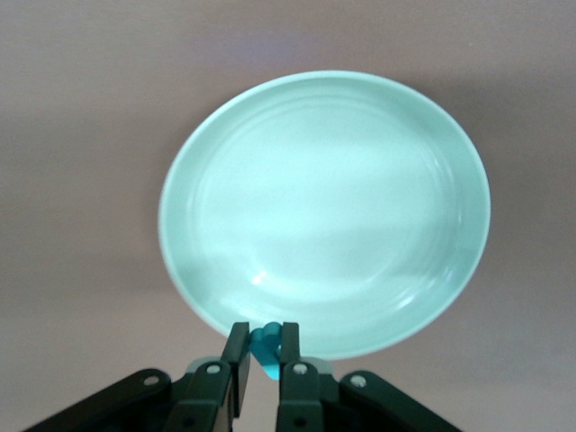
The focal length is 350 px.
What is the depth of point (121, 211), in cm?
23.0
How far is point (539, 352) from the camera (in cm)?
29.0
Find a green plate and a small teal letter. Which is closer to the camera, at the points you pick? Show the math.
Green plate: at (324, 208), depth ≈ 22.5 cm
Small teal letter: at (265, 343), depth ≈ 15.2 cm
Depths: 15.2 < 22.5
Answer: small teal letter
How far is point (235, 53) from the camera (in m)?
0.19
